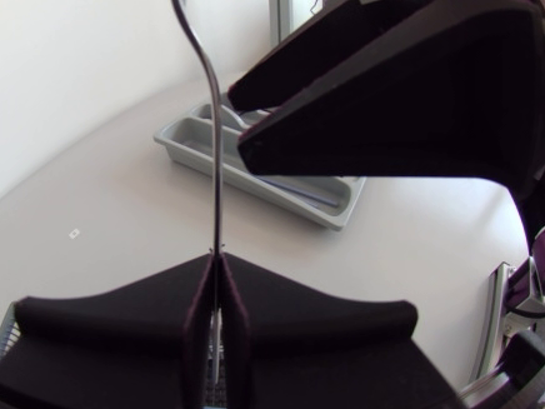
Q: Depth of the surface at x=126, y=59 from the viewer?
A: around 59.3 centimetres
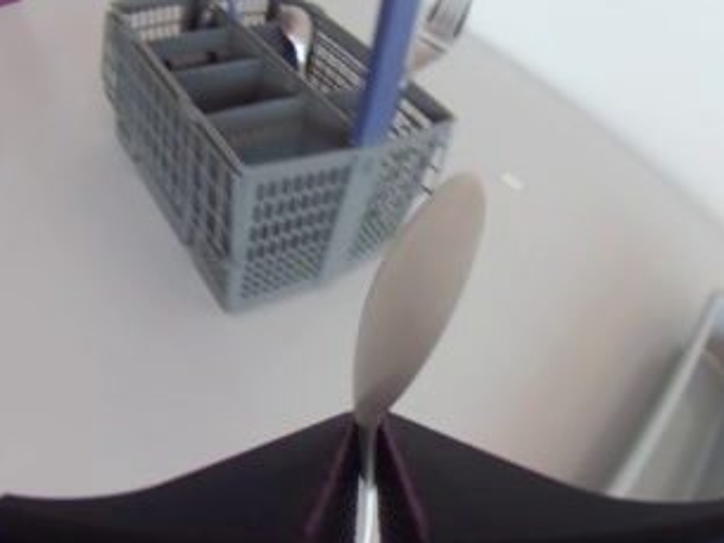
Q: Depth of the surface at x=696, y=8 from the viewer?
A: around 51.7 centimetres
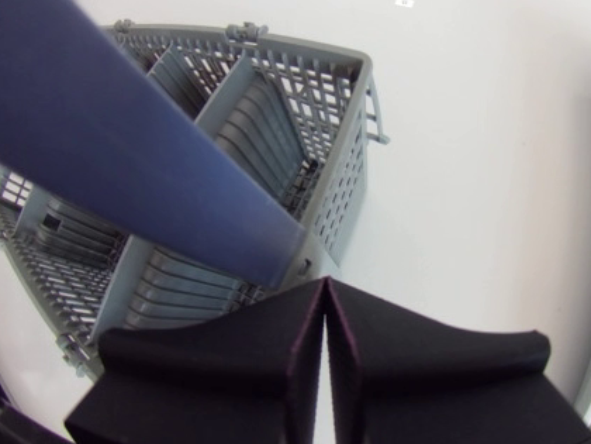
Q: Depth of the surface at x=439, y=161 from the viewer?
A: around 20.3 centimetres
